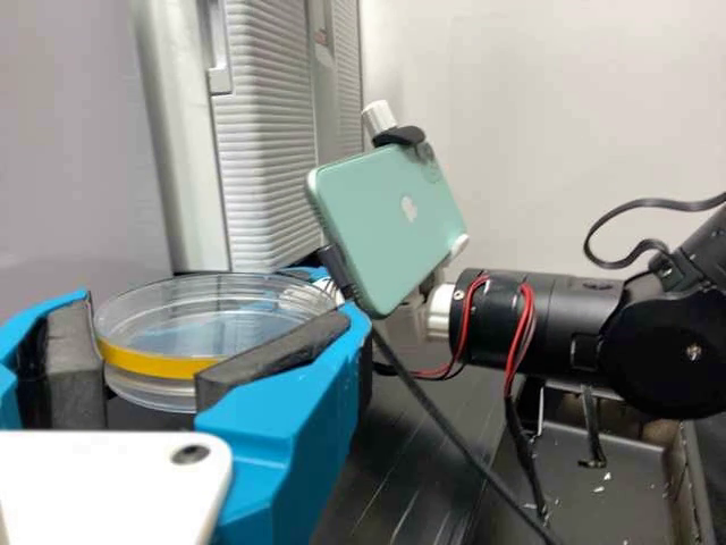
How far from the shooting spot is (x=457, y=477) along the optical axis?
247 mm

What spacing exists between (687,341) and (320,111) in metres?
0.413

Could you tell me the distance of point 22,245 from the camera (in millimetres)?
314

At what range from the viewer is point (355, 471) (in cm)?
25.4

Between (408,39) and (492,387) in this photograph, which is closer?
(492,387)

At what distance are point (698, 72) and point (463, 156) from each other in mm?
271

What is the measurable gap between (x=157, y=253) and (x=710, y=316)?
377mm

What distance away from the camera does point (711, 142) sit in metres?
0.573

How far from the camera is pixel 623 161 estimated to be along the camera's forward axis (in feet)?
2.013

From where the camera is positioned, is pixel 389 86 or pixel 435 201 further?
pixel 389 86

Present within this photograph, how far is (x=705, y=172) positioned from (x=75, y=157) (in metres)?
0.632

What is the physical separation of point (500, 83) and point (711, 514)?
0.500 m

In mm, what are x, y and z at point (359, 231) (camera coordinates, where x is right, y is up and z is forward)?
(0, 16, 222)

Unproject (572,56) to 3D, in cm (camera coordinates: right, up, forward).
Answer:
(25.0, 24.9, 60.3)

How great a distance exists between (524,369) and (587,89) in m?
0.474

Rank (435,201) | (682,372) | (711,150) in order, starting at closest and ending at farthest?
1. (682,372)
2. (435,201)
3. (711,150)

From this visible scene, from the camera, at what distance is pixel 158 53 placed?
1.326 ft

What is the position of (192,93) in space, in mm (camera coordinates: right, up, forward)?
(-133, 139, 410)

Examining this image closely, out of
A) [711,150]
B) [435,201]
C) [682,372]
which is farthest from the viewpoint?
[711,150]

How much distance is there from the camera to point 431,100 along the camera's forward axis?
68.1 cm

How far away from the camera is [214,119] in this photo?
417 millimetres

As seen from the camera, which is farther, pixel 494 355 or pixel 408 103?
pixel 408 103

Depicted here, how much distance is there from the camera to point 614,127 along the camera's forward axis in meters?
0.607
